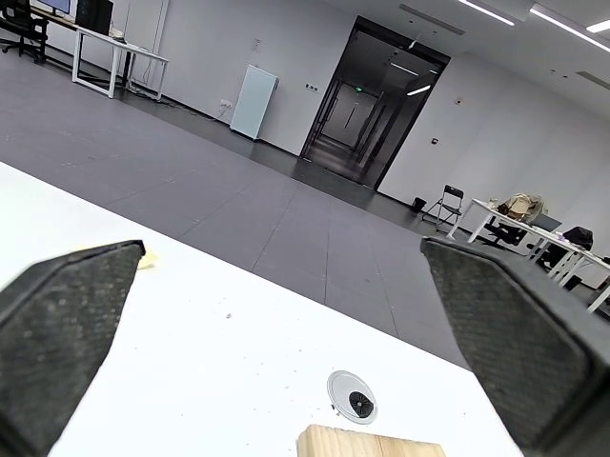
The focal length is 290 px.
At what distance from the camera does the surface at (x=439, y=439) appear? 31.8 centimetres
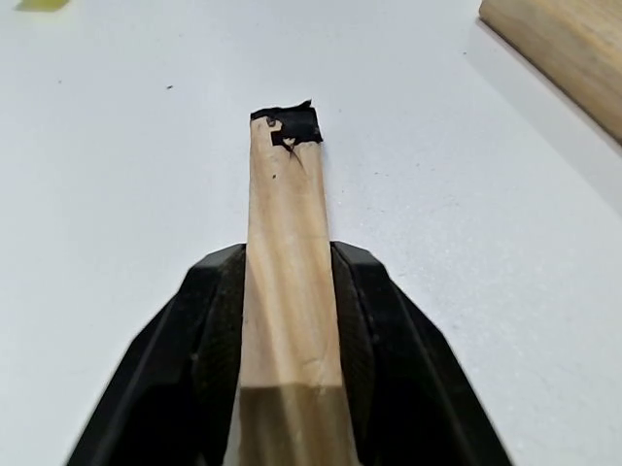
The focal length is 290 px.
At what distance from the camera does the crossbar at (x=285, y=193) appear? 10.1 centimetres
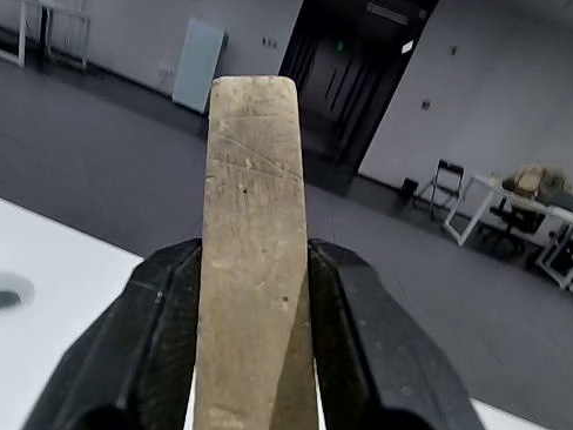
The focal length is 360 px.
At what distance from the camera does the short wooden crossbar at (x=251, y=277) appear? 8.9 centimetres
